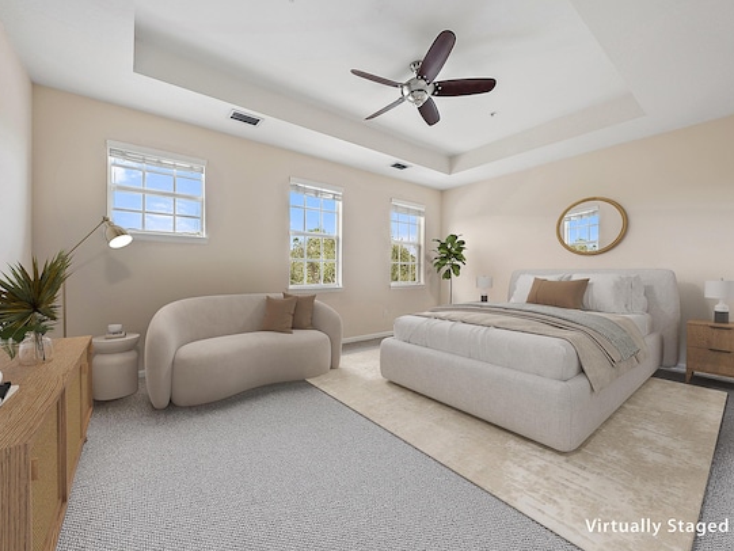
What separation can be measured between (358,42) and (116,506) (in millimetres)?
3440

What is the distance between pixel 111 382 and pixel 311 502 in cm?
197

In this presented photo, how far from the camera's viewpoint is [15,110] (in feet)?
7.25

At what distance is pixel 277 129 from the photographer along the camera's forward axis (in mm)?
3635

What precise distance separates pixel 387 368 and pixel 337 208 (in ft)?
8.77

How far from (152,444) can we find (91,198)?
2.38 meters

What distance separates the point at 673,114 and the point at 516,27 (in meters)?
2.18

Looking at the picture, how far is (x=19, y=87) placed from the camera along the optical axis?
2.31 meters

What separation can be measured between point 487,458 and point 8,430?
2.11m

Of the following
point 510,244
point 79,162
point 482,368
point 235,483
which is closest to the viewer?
point 235,483

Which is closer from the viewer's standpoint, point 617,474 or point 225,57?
point 617,474

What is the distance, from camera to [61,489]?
1.30 metres

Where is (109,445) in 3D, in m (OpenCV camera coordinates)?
(-1.60, 1.05, 1.90)

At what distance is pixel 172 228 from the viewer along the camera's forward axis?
3.38 metres

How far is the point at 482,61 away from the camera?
300cm

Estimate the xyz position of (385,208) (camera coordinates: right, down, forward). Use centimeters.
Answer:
(29, -111, 537)

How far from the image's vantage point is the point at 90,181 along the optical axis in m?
2.90

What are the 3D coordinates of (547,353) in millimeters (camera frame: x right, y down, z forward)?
(1104, 483, 2062)

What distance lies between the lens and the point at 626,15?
216cm

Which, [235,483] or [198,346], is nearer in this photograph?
[235,483]

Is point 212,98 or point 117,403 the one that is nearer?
point 117,403

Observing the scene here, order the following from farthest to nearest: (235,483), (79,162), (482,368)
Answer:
(79,162) > (482,368) > (235,483)

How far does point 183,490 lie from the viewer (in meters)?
1.55
